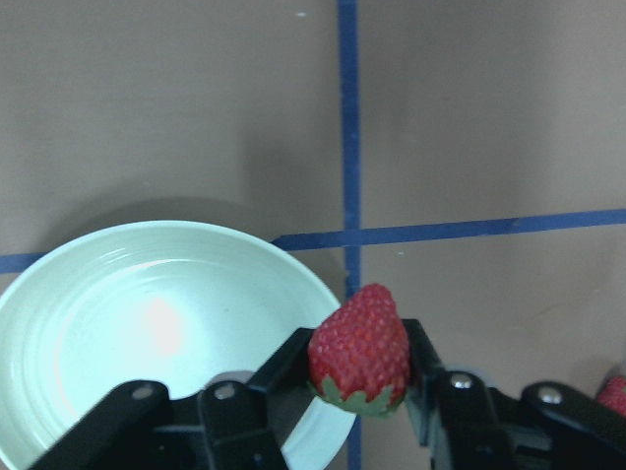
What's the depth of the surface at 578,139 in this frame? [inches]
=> 10.2 inches.
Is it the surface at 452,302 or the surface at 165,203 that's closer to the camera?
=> The surface at 165,203.
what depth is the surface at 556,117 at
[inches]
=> 9.9 inches.
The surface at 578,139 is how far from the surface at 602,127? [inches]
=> 0.6 inches.
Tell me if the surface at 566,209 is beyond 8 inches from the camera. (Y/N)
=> Y.
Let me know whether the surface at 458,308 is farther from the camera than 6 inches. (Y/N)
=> Y.
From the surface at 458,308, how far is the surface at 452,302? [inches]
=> 0.3 inches.
